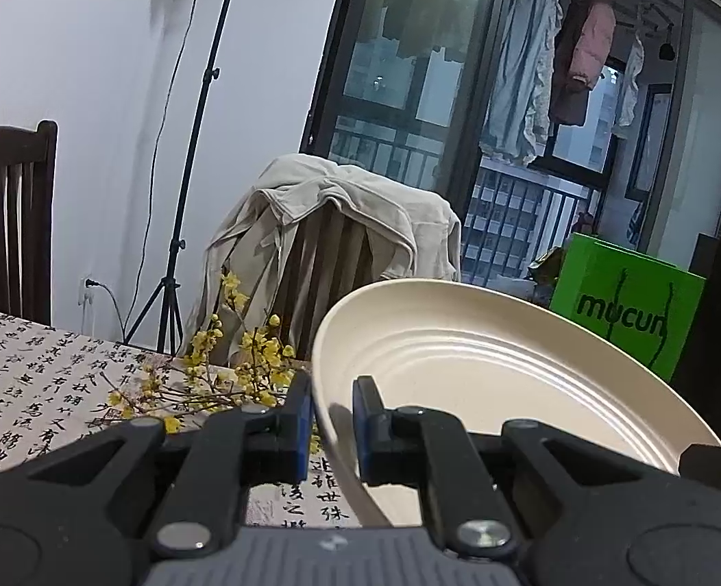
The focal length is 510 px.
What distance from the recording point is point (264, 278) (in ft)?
3.961

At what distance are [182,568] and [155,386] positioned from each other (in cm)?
52.7

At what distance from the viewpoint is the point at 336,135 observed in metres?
1.990

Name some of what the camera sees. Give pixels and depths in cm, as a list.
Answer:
- cream plate (485, 353): 22.7 cm
- tablecloth (19, 394): 43.9 cm

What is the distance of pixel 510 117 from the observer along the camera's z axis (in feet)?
8.298

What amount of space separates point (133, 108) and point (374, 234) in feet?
3.168

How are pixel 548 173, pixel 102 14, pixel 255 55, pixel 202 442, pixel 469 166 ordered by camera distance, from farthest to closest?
pixel 548 173 > pixel 469 166 > pixel 255 55 > pixel 102 14 > pixel 202 442

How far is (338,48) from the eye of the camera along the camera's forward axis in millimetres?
1812

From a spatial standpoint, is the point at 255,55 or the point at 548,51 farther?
the point at 548,51

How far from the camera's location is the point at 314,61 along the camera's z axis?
170.8 cm

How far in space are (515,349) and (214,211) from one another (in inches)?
63.38

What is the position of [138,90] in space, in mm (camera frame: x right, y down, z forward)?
(-749, -679, 1526)

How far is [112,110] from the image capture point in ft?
4.429

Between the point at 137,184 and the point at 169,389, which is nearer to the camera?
the point at 169,389

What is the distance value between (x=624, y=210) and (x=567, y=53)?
1635 mm

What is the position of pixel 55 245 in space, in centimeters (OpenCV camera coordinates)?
(-80.1, -11.5, 117.9)

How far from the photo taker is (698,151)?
2217mm

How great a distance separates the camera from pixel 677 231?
7.627 ft
